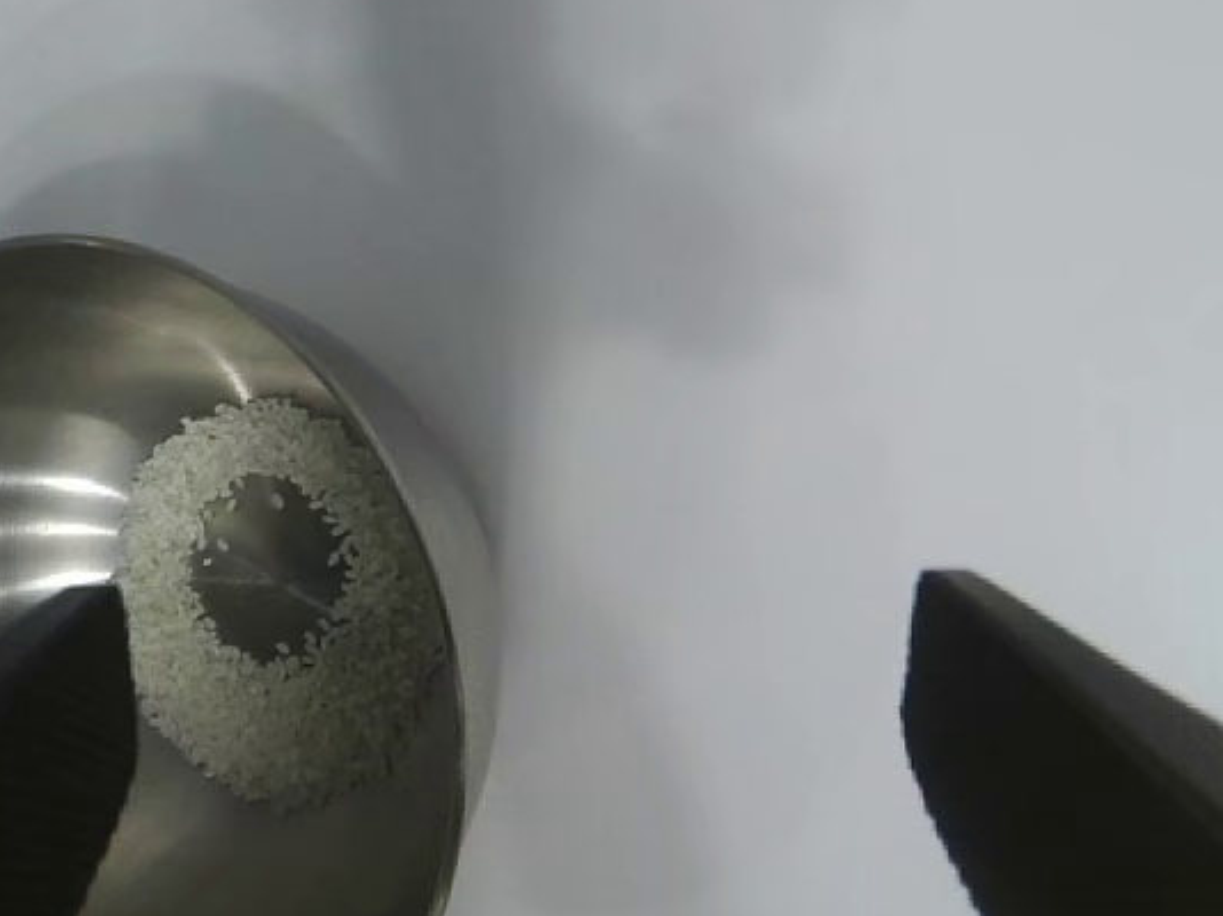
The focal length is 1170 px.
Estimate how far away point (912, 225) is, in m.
0.287
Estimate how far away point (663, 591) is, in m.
0.308
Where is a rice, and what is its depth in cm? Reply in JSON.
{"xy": [298, 727], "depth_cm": 33.9}
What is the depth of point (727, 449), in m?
0.303
